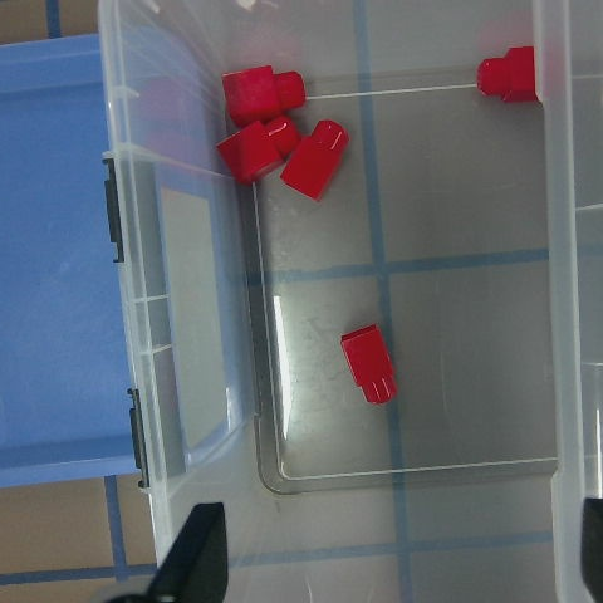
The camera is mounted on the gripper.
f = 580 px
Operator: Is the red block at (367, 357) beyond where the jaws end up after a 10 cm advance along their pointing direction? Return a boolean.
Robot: true
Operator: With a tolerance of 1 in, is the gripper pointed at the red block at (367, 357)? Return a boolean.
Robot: true
